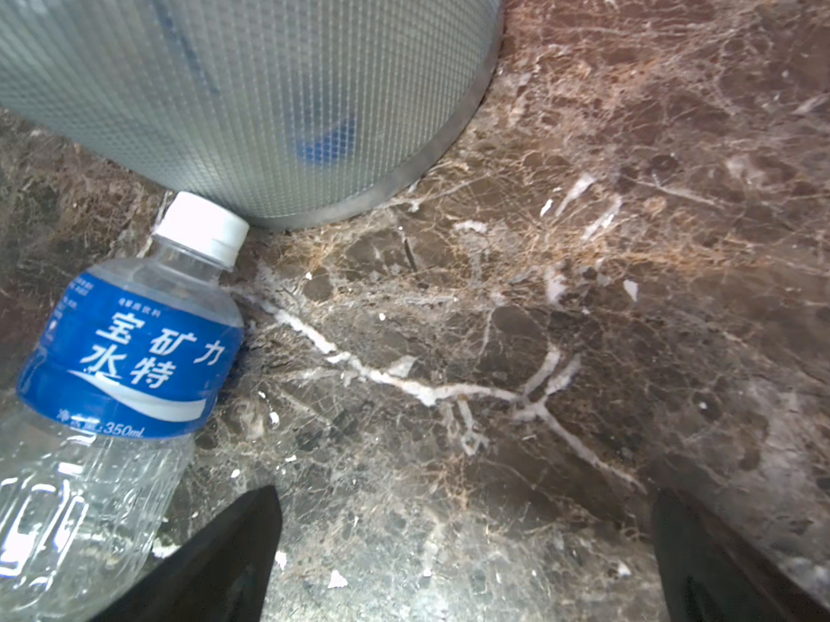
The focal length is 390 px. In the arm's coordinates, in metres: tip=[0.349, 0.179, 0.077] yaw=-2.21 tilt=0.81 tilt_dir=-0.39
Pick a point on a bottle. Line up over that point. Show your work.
Bottle: pixel (42, 550)
Going straight down, the gripper lands at: (498, 477)
Error right in the image ≈ -0.148 m
Error up in the image ≈ -0.018 m
Image right, in the arm's axes = (cos(yaw), sin(yaw)) = (cos(-2.21), sin(-2.21)) = (-0.597, -0.803)
Image up, in the arm's axes = (-sin(yaw), cos(yaw)) = (0.803, -0.597)
Move = error right × image right + error up × image up = -0.148 × (-0.597, -0.803) + (-0.018) × (0.803, -0.597) = (0.074, 0.130) m
Goal = tip + move = (0.349, 0.179) + (0.074, 0.130) = (0.423, 0.309) m
Length of the move = √(0.074² + 0.130²) = 0.150 m
Already lined up (within 0.02 m)? 0.150 ≥ 0.02, so no
